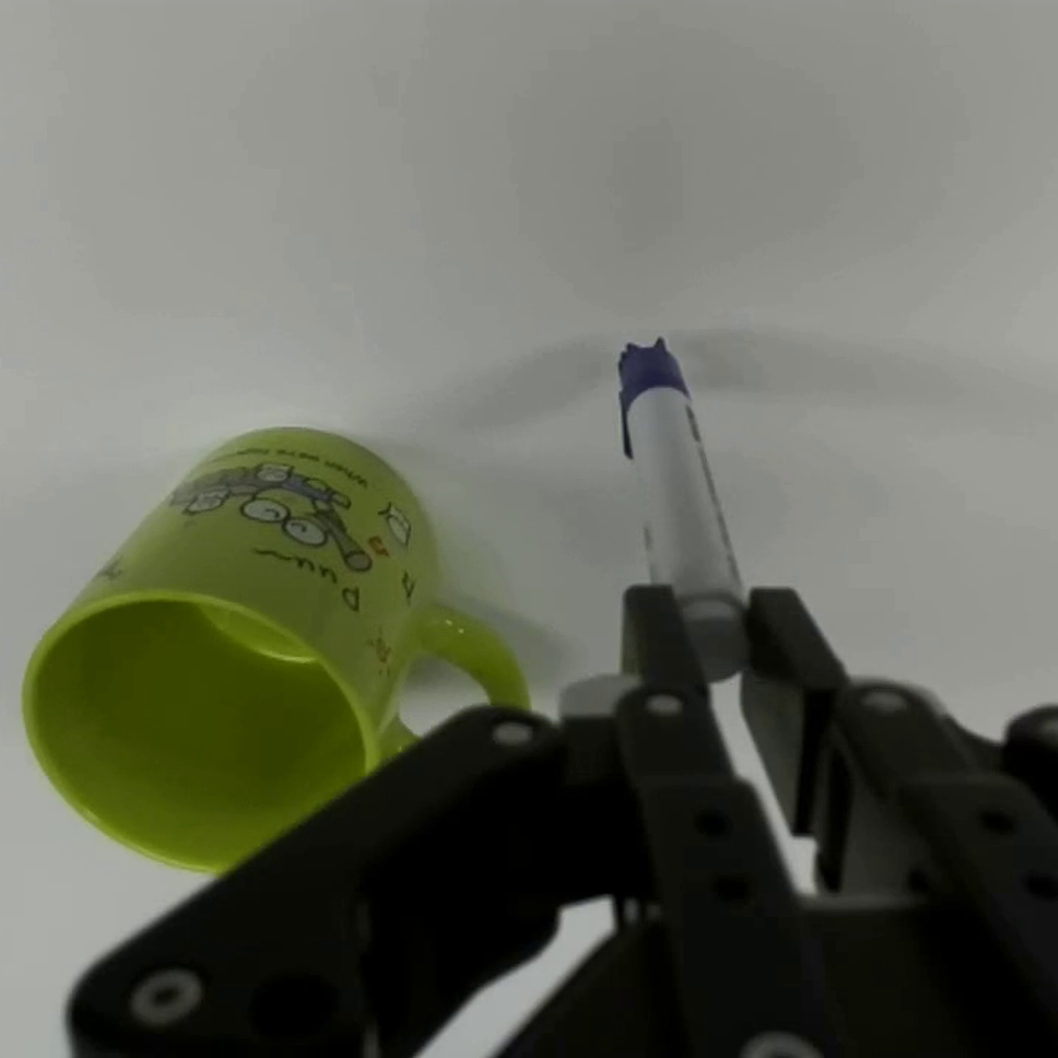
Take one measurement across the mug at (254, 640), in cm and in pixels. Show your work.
Real size ≈ 12.4 cm
Opposite edges: (37, 758), (435, 543)
Size in the image = √((435 - 37)² + (758 - 543)²) = 452 px
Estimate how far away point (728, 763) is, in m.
0.12
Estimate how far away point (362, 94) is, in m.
0.28
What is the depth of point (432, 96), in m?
0.28
